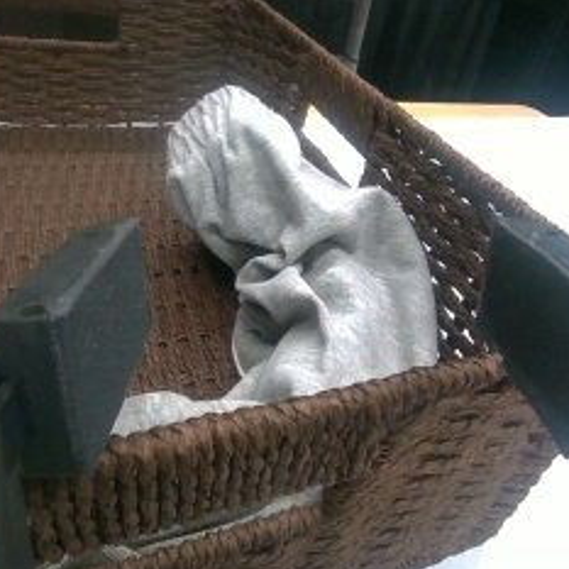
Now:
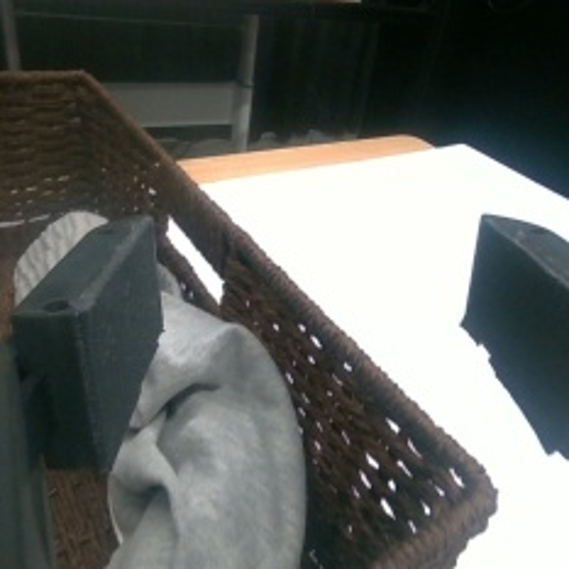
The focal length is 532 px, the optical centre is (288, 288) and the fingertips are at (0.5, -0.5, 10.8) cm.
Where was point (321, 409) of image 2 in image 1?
[460, 269]
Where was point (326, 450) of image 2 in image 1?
[466, 301]
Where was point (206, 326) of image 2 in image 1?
[350, 188]
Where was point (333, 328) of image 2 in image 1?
[490, 180]
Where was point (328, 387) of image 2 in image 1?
[474, 243]
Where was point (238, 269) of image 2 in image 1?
[386, 141]
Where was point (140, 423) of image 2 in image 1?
[283, 264]
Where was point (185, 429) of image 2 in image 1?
[324, 275]
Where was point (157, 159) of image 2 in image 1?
[307, 51]
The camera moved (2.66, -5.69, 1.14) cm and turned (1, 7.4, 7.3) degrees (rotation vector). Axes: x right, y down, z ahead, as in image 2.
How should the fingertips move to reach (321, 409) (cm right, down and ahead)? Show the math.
Match in image 1: (460, 269)
Lens distortion: small
With the camera's turn undone = (460, 269) rotated by (-1, -7.4, -7.3) degrees = (384, 262)
Shift in y = 262 − 409 = -147 px
Pixels from centre = 262 − 288 = -26 px
Depth = (focal length × move down − pixels from centre × move ahead) / shift = (532 × (-5.69) − (-26) × 1.14) / (-147) = (-3027.08 − (-29.64)) / (-147) = -2997.44 / (-147) = 20.4 cm
Right of the camera = (x − centre x) × depth / focal length = (321 − 288) × 20.4 / 532 = 1.3 cm
Down from the camera = (y − centre y) × depth / focal length = (409 − 288) × 20.4 / 532 = 4.6 cm
Offset = (right, down, depth) − fingertips = (1.3, 4.6, 20.4) − (0.5, -0.5, 10.8) = (0.8, 5.1, 9.6) cm
Between the fingers? no
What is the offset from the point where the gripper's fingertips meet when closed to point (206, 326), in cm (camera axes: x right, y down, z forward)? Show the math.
Match in image 1: (350, 188)
Lens distortion: small
With the camera's turn undone = (350, 188) rotated by (-1, -7.4, -7.3) degrees = (269, 195)
Shift in y = 195 − 326 = -131 px
Pixels from centre = 195 − 288 = -93 px
Depth = (focal length × move down − pixels from centre × move ahead) / shift = (532 × (-5.69) − (-93) × 1.14) / (-131) = (-3027.08 − (-106.02)) / (-131) = -2921.06 / (-131) = 22.3 cm
Right of the camera = (x − centre x) × depth / focal length = (206 − 288) × 22.3 / 532 = -3.4 cm
Down from the camera = (y − centre y) × depth / focal length = (326 − 288) × 22.3 / 532 = 1.6 cm
Offset = (right, down, depth) − fingertips = (-3.4, 1.6, 22.3) − (0.5, -0.5, 10.8) = (-3.9, 2.1, 11.5) cm
Between the fingers? no
